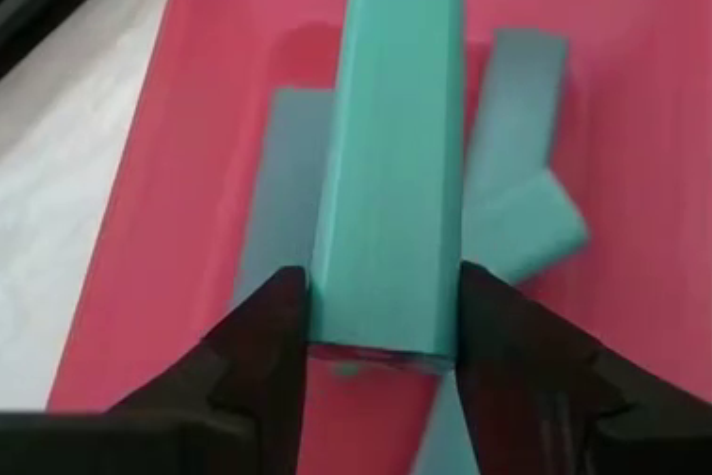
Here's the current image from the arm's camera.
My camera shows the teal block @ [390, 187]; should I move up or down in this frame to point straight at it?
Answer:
up
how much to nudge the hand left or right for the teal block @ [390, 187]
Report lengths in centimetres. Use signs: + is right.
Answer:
0.4
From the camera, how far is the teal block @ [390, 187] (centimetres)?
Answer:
10.0
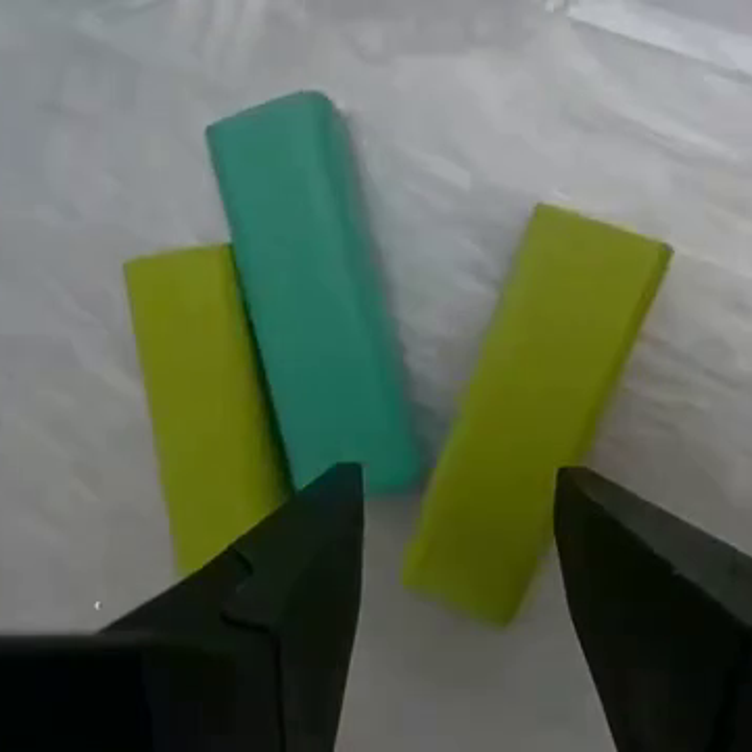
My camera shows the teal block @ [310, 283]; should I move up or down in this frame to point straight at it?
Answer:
up
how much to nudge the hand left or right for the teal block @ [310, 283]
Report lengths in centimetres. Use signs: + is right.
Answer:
-2.9
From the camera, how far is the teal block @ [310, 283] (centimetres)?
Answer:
13.2
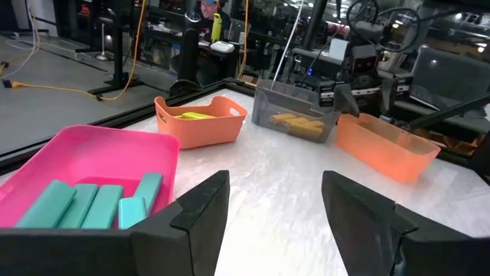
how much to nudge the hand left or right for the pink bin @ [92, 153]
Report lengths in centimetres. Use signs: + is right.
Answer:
-19.8
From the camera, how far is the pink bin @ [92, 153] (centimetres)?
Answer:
29.7
